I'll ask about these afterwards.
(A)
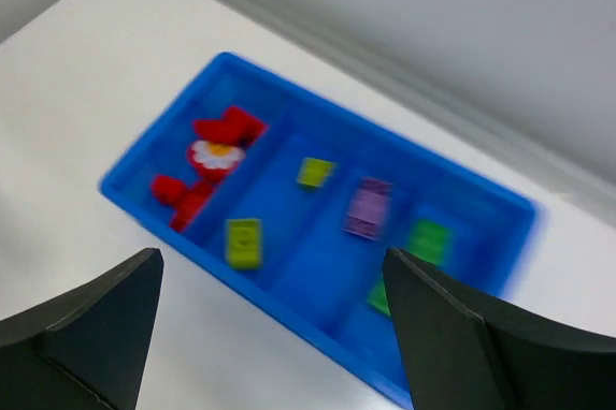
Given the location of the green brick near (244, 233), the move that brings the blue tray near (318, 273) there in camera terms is 0.074 m left, 0.039 m up and 0.005 m forward.
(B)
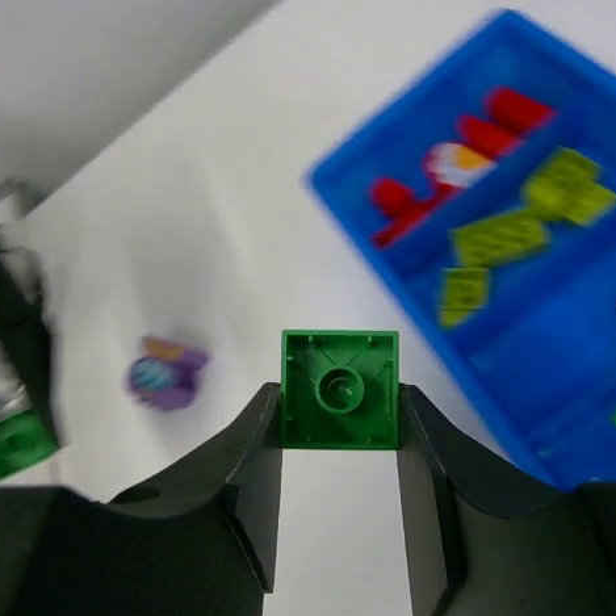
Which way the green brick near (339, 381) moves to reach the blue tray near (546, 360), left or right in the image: right.
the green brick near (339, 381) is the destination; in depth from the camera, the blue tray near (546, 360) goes closer
